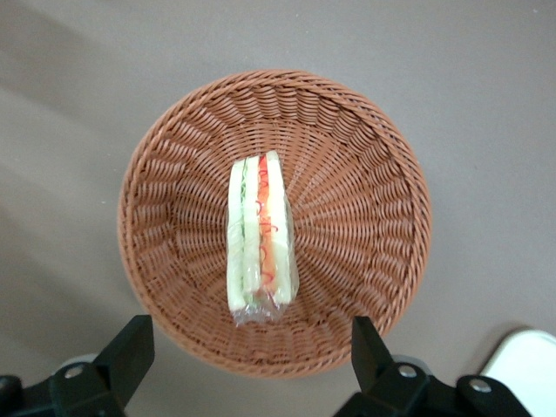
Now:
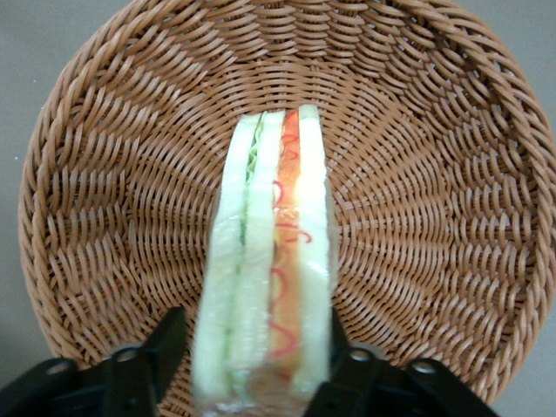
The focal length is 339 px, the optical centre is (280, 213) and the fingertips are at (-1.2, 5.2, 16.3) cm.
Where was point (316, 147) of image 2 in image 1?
[278, 178]
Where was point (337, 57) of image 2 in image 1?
[288, 116]
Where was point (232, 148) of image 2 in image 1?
[231, 183]
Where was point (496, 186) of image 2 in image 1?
[392, 183]
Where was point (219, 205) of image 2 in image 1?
[228, 218]
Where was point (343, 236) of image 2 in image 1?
[306, 225]
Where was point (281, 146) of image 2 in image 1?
[258, 179]
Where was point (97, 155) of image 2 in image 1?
[154, 196]
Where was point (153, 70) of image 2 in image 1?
[180, 143]
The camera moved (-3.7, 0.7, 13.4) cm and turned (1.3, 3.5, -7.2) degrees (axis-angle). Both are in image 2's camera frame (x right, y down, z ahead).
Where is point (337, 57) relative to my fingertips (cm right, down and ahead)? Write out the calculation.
In image 1: (288, 116)
Lens distortion: small
With the camera's turn undone = (288, 116) rotated by (-1.3, -3.5, 7.2) degrees = (279, 125)
Disparity in y = 125 - 57 = 68 px
Pixels from centre = 125 - 213 = -88 px
Depth = (focal length * move down - pixels from centre * move ahead) / disparity = (339 * 0.7 - (-88) * 13.4) / 68 = (237.3 - (-1179.2)) / 68 = 1416.5 / 68 = 20.8 cm
Right of the camera = (x - centre x) * depth / focal length = (337 - 280) * 20.8 / 339 = 3.5 cm
Down from the camera = (y - centre y) * depth / focal length = (57 - 213) * 20.8 / 339 = -9.6 cm
From the fingertips = (right, down, depth) - fingertips = (3.5, -9.6, 20.8) - (-1.2, 5.2, 16.3) = (4.7, -14.8, 4.5) cm
Between the fingers? no
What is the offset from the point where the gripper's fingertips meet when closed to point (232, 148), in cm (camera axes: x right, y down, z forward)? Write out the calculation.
In image 1: (231, 183)
Lens distortion: small
With the camera's turn undone = (231, 183) rotated by (-1.3, -3.5, 7.2) degrees = (214, 183)
Disparity in y = 183 - 148 = 35 px
Pixels from centre = 183 - 213 = -30 px
Depth = (focal length * move down - pixels from centre * move ahead) / disparity = (339 * 0.7 - (-30) * 13.4) / 35 = (237.3 - (-402)) / 35 = 639.3 / 35 = 18.3 cm
Right of the camera = (x - centre x) * depth / focal length = (232 - 280) * 18.3 / 339 = -2.6 cm
Down from the camera = (y - centre y) * depth / focal length = (148 - 213) * 18.3 / 339 = -3.5 cm
From the fingertips = (right, down, depth) - fingertips = (-2.6, -3.5, 18.3) - (-1.2, 5.2, 16.3) = (-1.4, -8.7, 2.0) cm
Between the fingers? no
